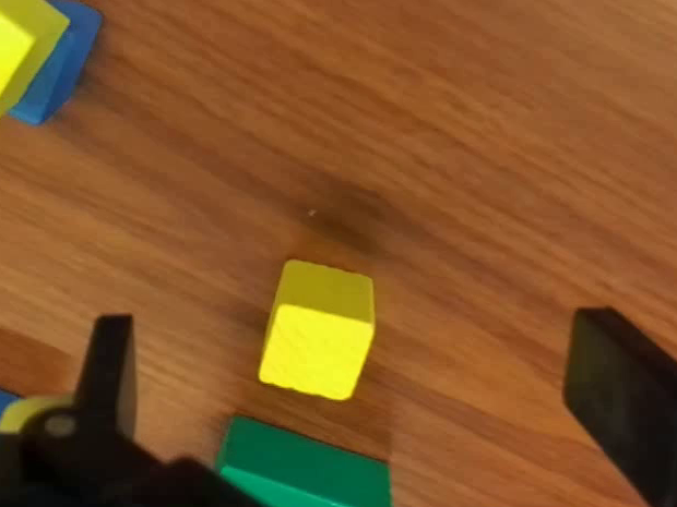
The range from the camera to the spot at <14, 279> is 0.267 meters.
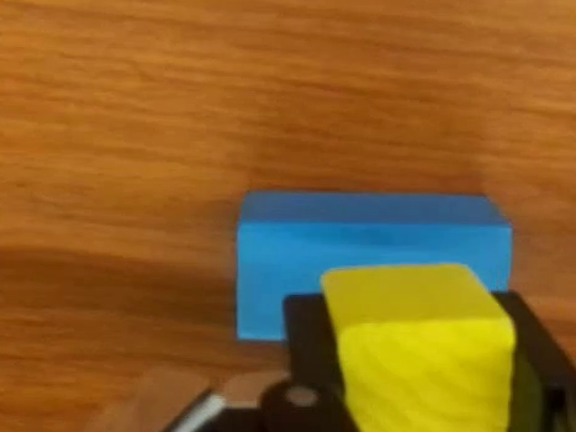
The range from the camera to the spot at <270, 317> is 0.217 meters.
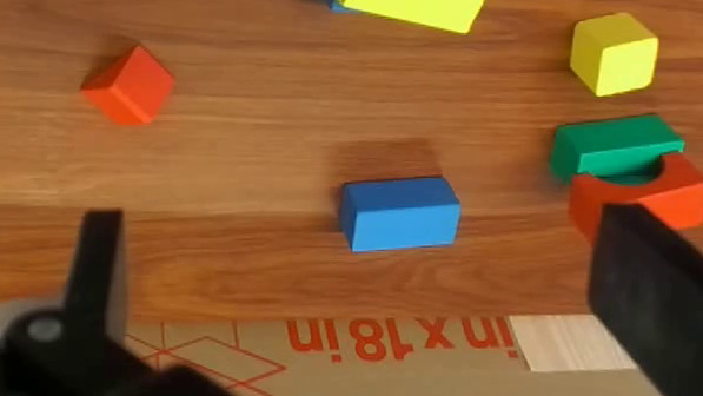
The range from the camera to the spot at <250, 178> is 0.492 meters.
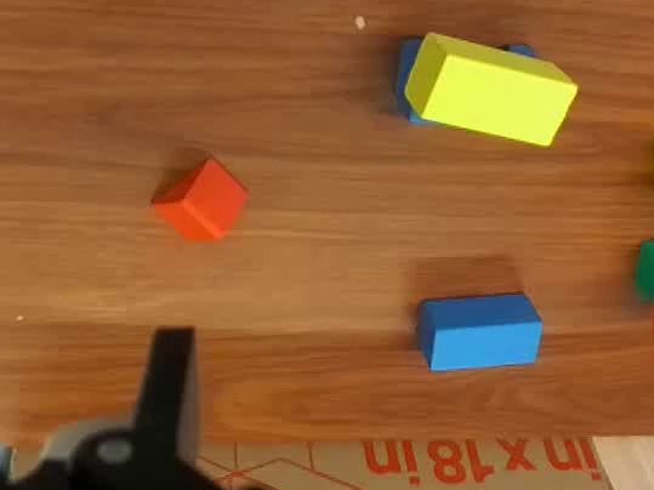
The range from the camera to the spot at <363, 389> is 0.541 meters.
